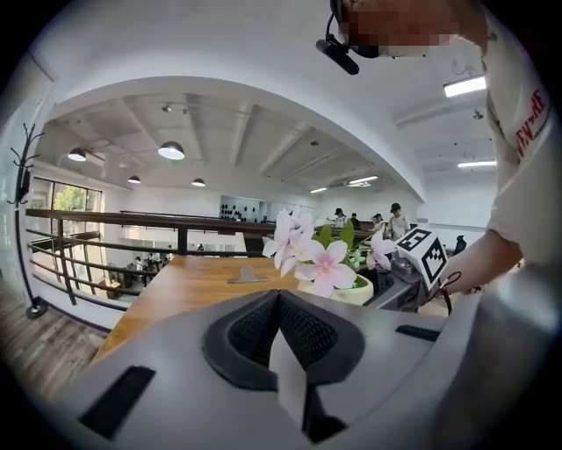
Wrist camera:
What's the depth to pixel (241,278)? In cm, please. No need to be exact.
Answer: 54 centimeters.
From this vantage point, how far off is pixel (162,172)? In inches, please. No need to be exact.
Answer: 181 inches.
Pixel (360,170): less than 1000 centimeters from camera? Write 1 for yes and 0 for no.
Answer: 1
